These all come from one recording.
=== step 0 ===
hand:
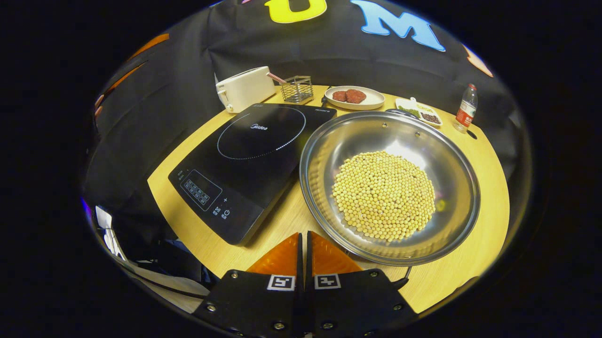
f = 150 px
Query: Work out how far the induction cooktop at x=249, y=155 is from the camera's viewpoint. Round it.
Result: around 24 centimetres
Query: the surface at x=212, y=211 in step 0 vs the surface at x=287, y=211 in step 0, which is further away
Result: the surface at x=287, y=211 in step 0
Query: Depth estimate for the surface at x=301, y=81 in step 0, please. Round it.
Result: around 39 centimetres
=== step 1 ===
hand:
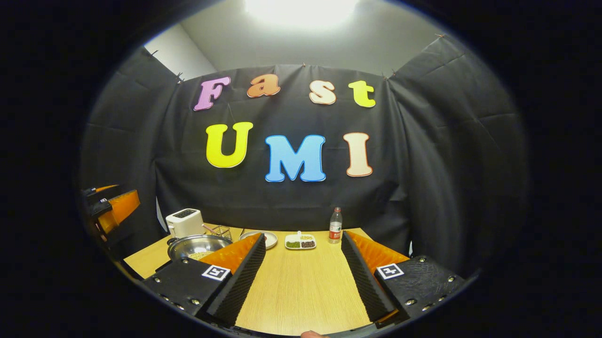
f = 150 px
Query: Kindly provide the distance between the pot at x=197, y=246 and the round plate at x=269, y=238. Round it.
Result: around 39 centimetres
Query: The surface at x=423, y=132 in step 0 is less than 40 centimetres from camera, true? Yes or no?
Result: yes
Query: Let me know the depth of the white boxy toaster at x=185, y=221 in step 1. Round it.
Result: around 54 centimetres
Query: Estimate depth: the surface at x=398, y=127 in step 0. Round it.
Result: around 23 centimetres
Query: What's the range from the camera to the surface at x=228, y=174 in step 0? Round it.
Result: around 22 centimetres
